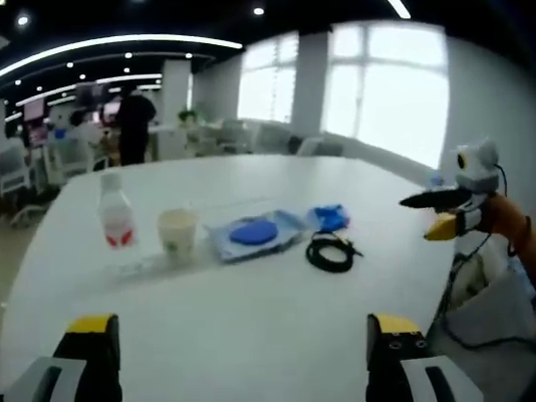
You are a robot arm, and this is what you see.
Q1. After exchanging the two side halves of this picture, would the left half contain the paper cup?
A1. No.

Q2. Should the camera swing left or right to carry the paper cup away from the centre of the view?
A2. Right.

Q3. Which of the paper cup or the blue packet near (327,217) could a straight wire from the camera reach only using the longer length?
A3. The blue packet.

